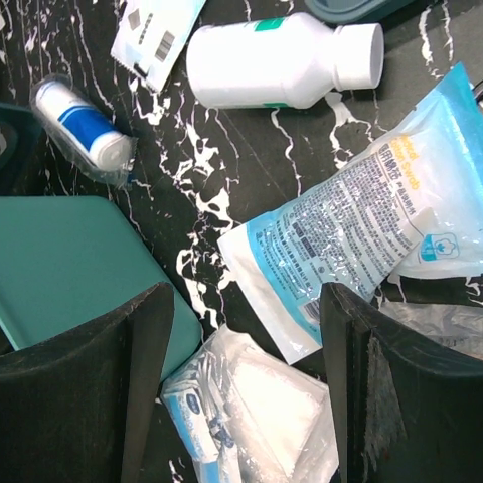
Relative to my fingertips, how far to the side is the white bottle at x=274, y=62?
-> Right by 1.3 centimetres
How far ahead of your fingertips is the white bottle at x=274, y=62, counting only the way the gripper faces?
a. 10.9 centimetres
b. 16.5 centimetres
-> a.
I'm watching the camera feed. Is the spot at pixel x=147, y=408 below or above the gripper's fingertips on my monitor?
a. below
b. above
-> a.
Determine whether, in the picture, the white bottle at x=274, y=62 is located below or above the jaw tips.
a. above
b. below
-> a.
